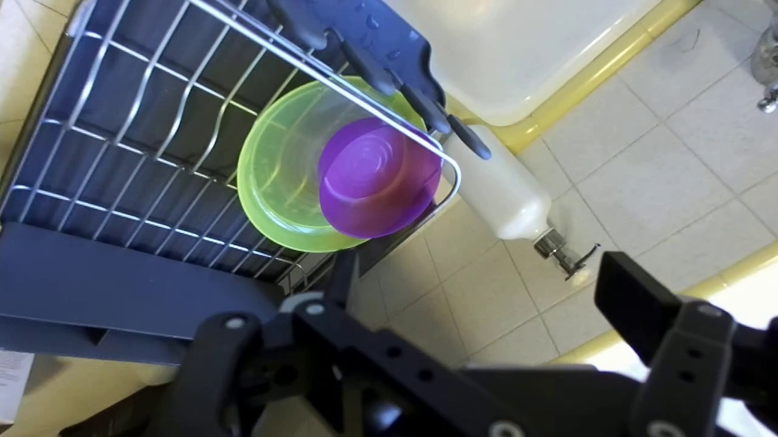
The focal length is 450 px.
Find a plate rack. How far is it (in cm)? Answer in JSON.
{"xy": [121, 277], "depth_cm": 43.5}
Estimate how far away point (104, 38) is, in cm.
31.6
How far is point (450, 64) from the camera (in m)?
0.541
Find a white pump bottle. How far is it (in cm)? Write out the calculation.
Location: (507, 188)
Opposite edges: (489, 226), (538, 182)
Apparent span = √((538 − 489)² + (226 − 182)²) = 66 px
Actual span ≈ 7.1 cm
Depth = focal length × actual span ÷ apparent span = 450 × 7.1 ÷ 66 = 48.4 cm
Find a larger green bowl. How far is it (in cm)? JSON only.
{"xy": [276, 176], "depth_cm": 41.4}
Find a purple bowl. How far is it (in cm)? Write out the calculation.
Location: (380, 176)
Opposite edges: (322, 153), (421, 213)
Apparent span = √((421 − 322)² + (213 − 153)²) = 116 px
Actual span ≈ 11.6 cm
Depth = focal length × actual span ÷ apparent span = 450 × 11.6 ÷ 116 = 45.0 cm
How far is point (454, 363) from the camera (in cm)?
56.0
